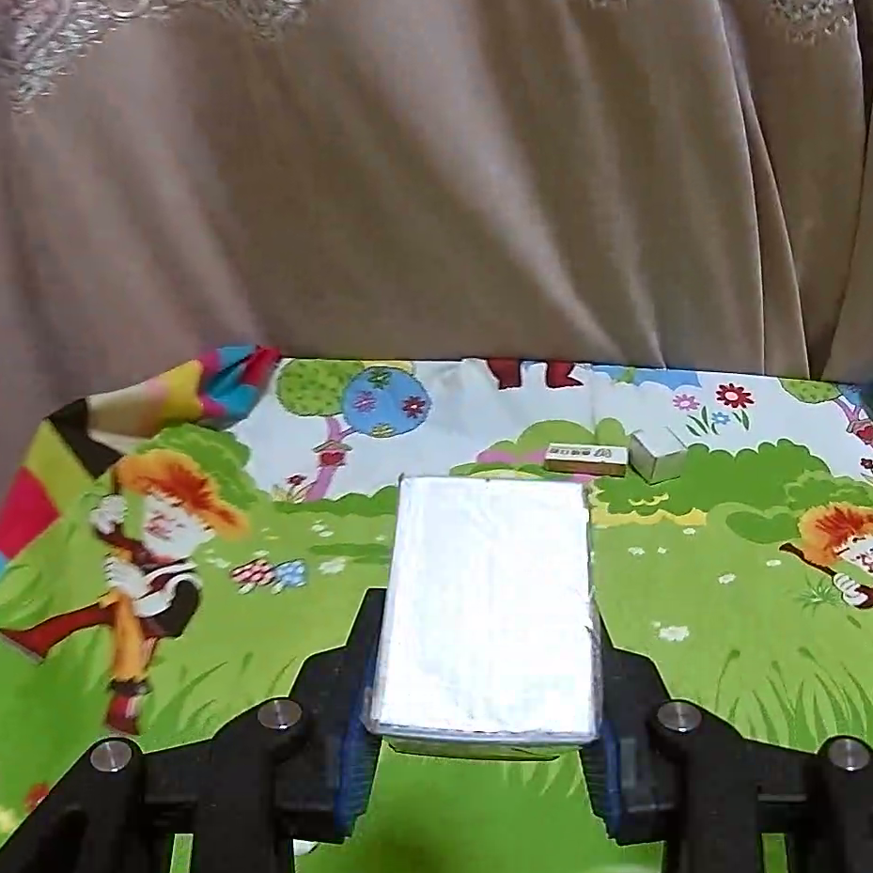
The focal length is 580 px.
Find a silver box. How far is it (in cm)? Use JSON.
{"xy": [491, 616], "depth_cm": 9.0}
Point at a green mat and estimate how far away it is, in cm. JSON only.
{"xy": [721, 649], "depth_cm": 34.5}
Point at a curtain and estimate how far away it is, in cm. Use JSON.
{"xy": [439, 179], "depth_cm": 49.9}
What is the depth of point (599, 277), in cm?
57.3
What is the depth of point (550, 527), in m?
0.100
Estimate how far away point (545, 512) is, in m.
0.102
